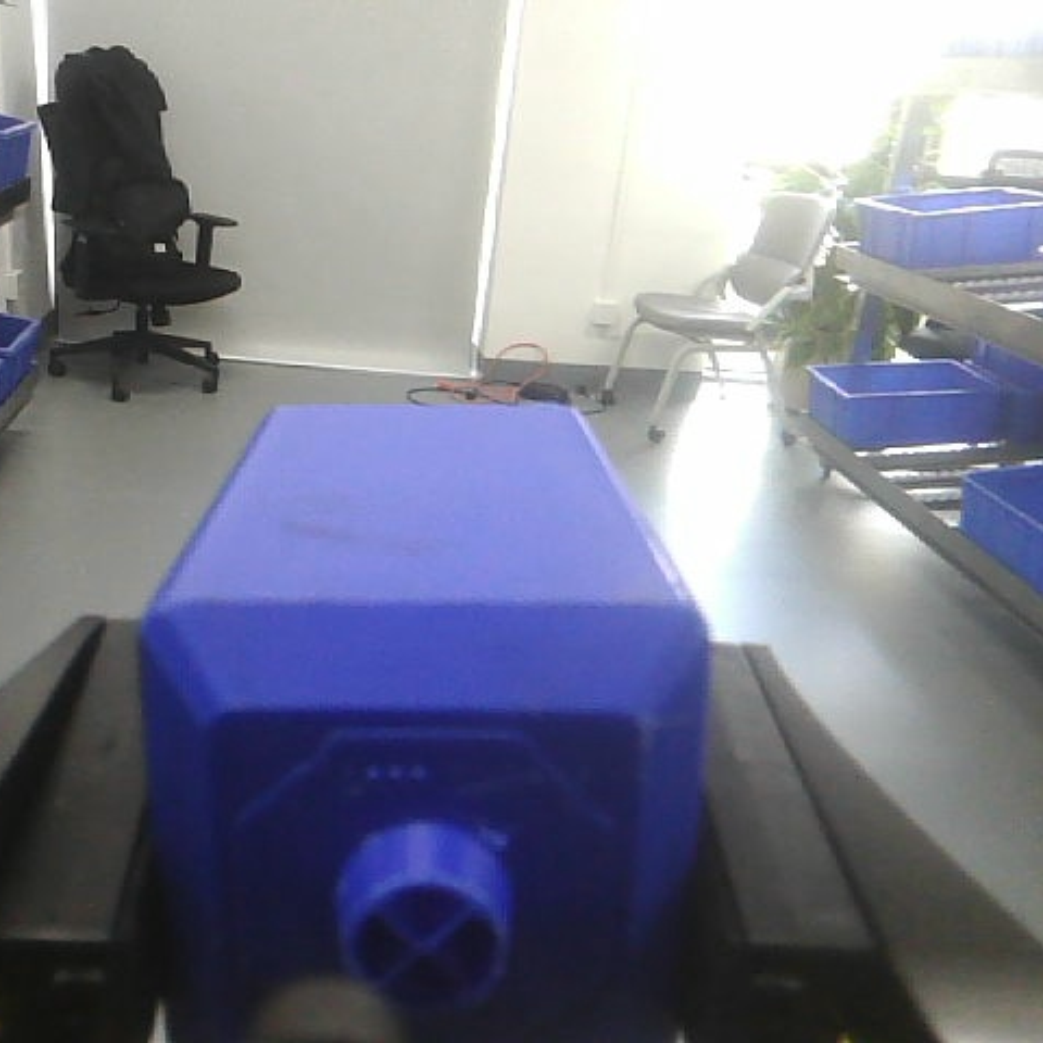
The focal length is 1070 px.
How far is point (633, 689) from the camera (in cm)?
7.4
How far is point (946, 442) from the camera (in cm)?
293.2
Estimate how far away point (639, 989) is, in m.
0.082
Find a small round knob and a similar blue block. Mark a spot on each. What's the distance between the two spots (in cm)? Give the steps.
Small round knob: at (424, 909), depth: about 7.4 cm
Similar blue block: at (420, 522), depth: about 9.4 cm
Difference in the image plane: about 2.6 cm
Depth difference = 9.4 - 7.4 = 2.0 cm
Total distance = sqrt(difference in the image plane^2 + depth difference^2) = sqrt(2.6^2 + 2.0^2) = 3.3 cm
